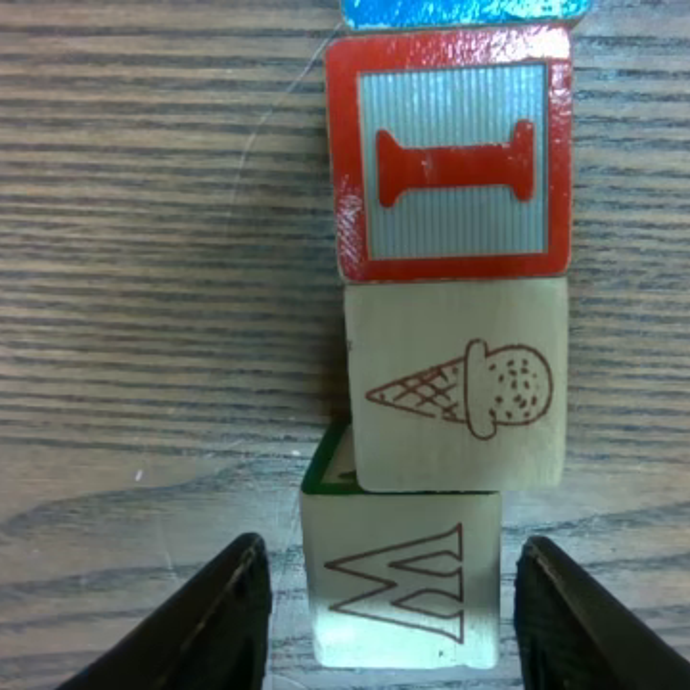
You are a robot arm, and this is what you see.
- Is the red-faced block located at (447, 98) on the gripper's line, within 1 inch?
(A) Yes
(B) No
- (B) No
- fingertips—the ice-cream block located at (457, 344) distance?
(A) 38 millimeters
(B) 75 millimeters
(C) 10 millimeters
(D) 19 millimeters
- (A) 38 millimeters
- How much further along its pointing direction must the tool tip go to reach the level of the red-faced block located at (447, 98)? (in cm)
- 0.9 centimeters
